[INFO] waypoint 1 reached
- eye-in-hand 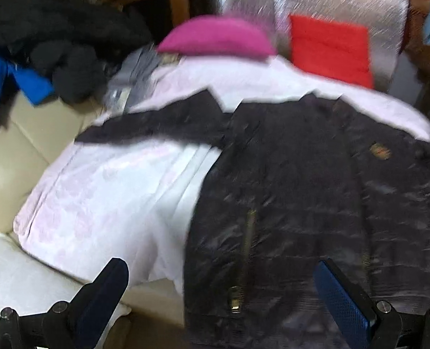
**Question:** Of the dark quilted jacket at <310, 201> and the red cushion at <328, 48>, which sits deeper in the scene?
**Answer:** The red cushion

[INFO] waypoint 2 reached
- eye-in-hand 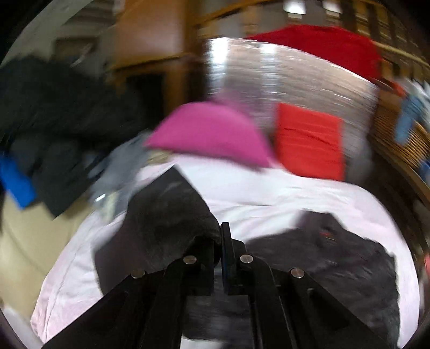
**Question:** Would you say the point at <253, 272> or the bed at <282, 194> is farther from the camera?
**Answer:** The bed at <282, 194>

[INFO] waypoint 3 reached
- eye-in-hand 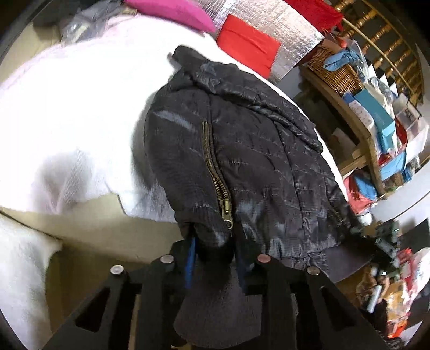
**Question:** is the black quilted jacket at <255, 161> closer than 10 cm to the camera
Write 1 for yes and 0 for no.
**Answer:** 0

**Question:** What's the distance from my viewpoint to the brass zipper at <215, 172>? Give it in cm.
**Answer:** 16.8 cm

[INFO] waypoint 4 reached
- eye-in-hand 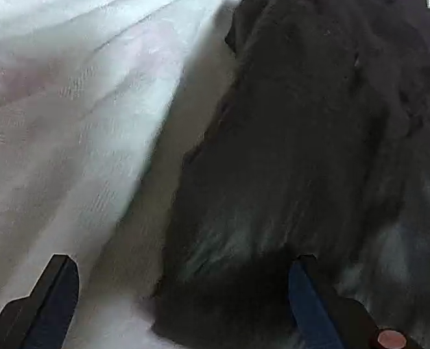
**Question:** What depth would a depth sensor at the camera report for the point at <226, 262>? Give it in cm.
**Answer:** 11.4 cm

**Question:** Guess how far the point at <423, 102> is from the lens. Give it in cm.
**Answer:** 15.9 cm

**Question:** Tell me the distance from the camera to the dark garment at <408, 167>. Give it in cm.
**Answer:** 13.3 cm

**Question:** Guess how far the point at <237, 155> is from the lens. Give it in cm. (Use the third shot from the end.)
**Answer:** 47.5 cm

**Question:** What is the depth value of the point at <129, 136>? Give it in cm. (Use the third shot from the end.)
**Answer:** 45.9 cm

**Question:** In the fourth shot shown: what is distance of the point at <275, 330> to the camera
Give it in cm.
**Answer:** 11.6 cm

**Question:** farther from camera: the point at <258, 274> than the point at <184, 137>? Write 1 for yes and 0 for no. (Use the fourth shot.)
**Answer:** 0

